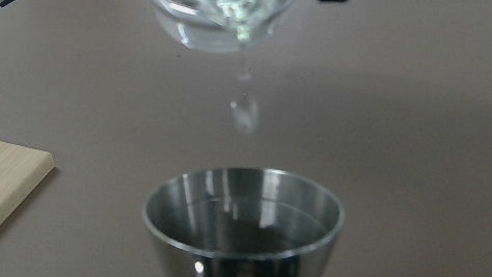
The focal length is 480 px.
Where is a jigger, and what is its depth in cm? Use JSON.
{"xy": [243, 246], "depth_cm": 14.4}
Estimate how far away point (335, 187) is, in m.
0.405
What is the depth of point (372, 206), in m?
0.384
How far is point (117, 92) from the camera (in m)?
0.548
